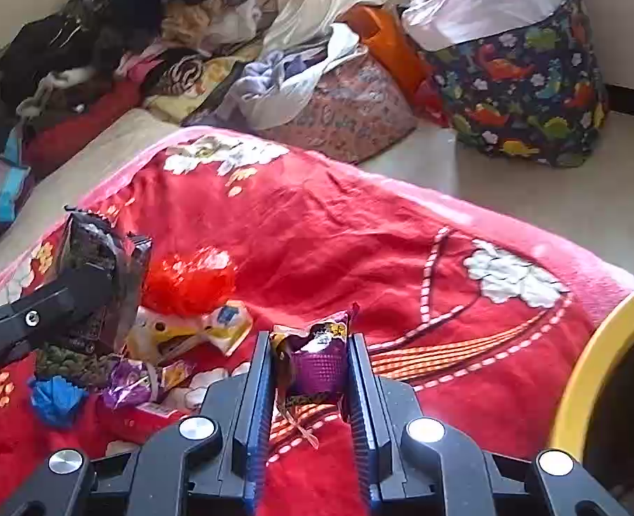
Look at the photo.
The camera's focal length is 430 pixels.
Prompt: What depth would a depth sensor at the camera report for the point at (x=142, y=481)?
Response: approximately 64 mm

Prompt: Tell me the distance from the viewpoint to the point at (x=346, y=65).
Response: approximately 1349 mm

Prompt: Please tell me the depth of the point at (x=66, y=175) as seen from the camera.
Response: approximately 1166 mm

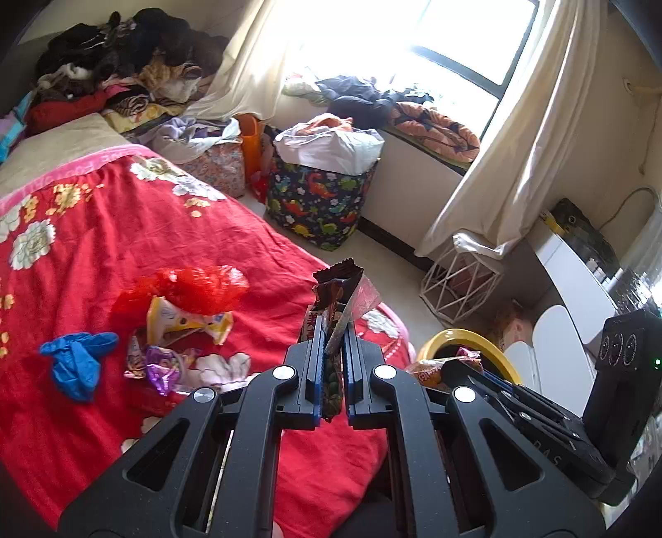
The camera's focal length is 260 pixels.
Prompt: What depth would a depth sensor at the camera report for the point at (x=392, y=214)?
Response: approximately 1499 mm

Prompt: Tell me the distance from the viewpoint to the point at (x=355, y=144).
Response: approximately 1038 mm

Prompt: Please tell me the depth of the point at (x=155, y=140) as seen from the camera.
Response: approximately 998 mm

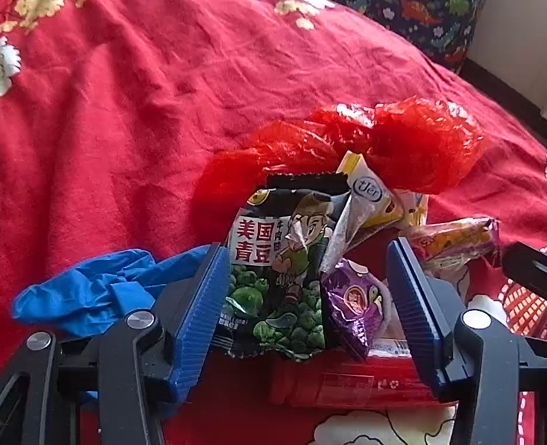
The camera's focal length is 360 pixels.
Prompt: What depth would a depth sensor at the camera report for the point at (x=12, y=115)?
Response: approximately 199 mm

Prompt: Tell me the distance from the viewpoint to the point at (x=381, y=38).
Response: approximately 313 mm

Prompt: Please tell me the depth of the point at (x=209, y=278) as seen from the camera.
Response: approximately 101 mm

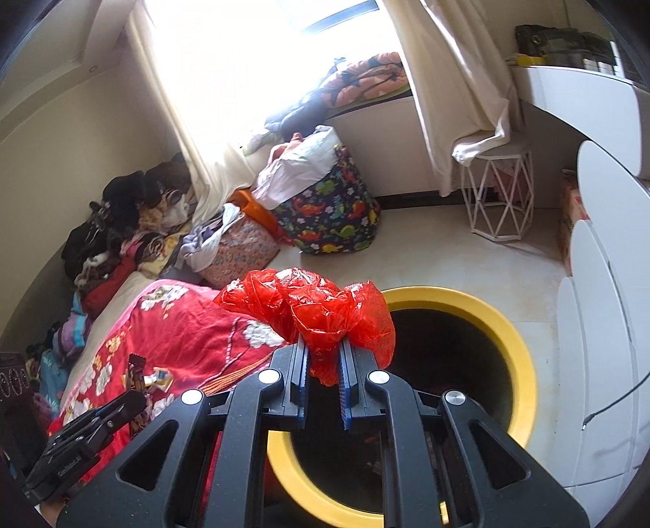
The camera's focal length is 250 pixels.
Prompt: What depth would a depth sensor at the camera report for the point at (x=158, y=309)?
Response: approximately 587 mm

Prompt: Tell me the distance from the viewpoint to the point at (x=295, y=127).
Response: approximately 1258 mm

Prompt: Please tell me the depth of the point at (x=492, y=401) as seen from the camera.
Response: approximately 195 mm

